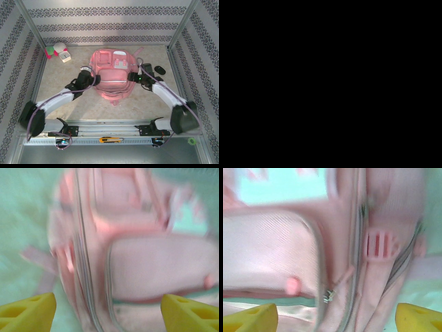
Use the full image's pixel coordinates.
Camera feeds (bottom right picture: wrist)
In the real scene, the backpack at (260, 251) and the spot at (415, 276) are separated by 7.1 inches, point to point.
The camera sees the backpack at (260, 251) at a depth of 7.4 inches.
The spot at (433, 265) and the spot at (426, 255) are 0.5 inches apart.
